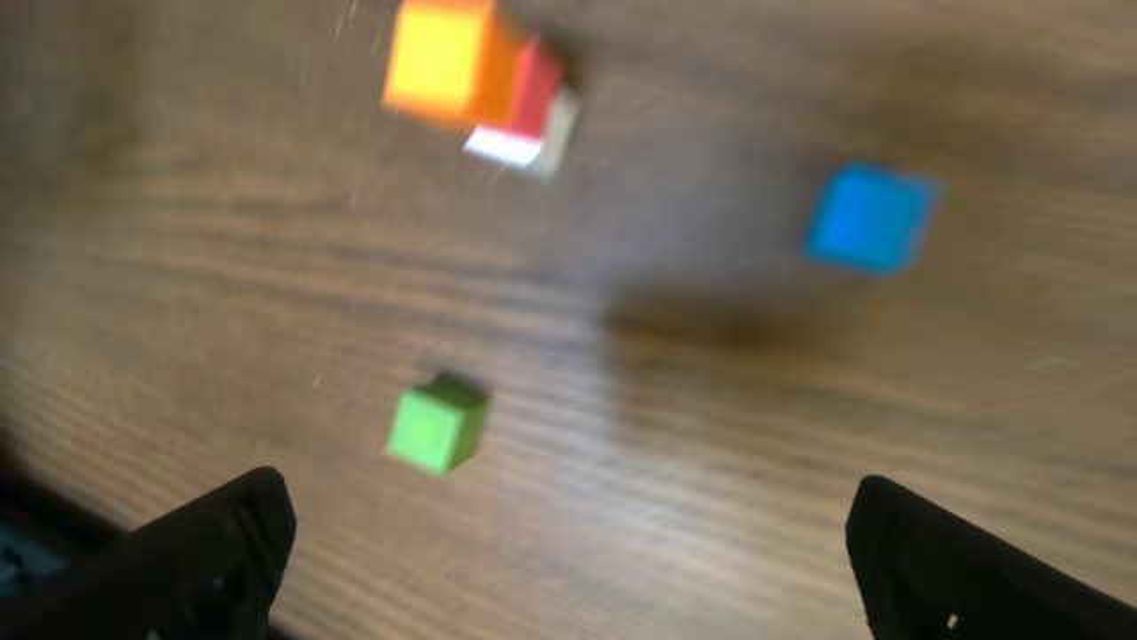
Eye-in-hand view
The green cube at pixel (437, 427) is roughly 4 cm across.
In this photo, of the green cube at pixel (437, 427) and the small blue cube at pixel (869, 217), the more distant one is the green cube.
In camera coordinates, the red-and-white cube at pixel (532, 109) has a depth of 20 cm.
